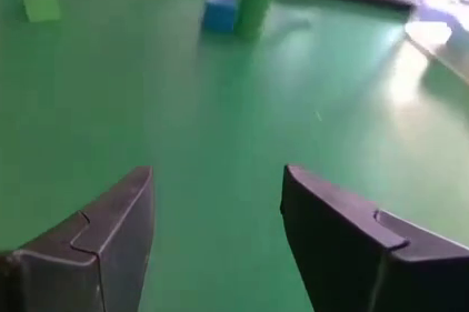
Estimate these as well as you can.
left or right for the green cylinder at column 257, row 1 right
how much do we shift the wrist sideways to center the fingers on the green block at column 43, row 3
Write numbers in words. left: one hundred forty-six millimetres
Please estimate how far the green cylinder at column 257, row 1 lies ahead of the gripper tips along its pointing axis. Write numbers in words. two hundred seventy-one millimetres
